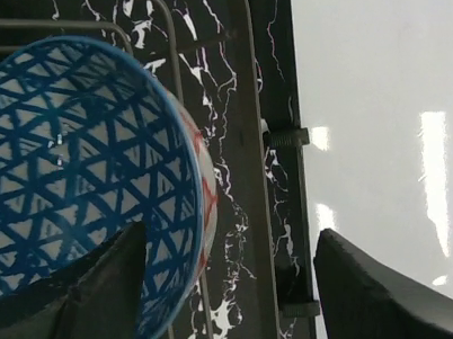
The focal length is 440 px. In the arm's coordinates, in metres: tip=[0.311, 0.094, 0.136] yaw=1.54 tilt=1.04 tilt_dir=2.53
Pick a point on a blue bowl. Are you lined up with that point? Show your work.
Blue bowl: at (76, 143)
Going straight down, the gripper lands at: (70, 206)
Error right in the picture ≈ -0.018 m
Error up in the picture ≈ 0.033 m
Picture right, in the arm's axes = (cos(yaw), sin(yaw)) = (cos(1.54), sin(1.54)) = (0.031, 1.000)
Picture up, in the arm's axes = (-sin(yaw), cos(yaw)) = (-1.000, 0.031)
Move = error right × picture right + error up × picture up = -0.018 × (0.031, 1.000) + 0.033 × (-1.000, 0.031) = (-0.034, -0.017) m
New position = tip + move = (0.311, 0.094) + (-0.034, -0.017) = (0.277, 0.077) m
Length of the move = √((-0.034)² + (-0.017)²) = 0.038 m
Lined up (within 0.02 m)? 0.038 ≥ 0.02, so no
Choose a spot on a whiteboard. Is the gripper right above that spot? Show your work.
Whiteboard: at (441, 24)
Going straight down, the gripper lands at: (70, 206)
Error right in the picture ≈ 0.238 m
Error up in the picture ≈ 0.123 m
Picture right, in the arm's axes = (cos(yaw), sin(yaw)) = (cos(1.54), sin(1.54)) = (0.031, 1.000)
Picture up, in the arm's axes = (-sin(yaw), cos(yaw)) = (-1.000, 0.031)
Move = error right × picture right + error up × picture up = 0.238 × (0.031, 1.000) + 0.123 × (-1.000, 0.031) = (-0.116, 0.242) m
New position = tip + move = (0.311, 0.094) + (-0.116, 0.242) = (0.195, 0.336) m
Length of the move = √((-0.116)² + 0.242²) = 0.268 m
Lined up (within 0.02 m)? 0.268 ≥ 0.02, so no
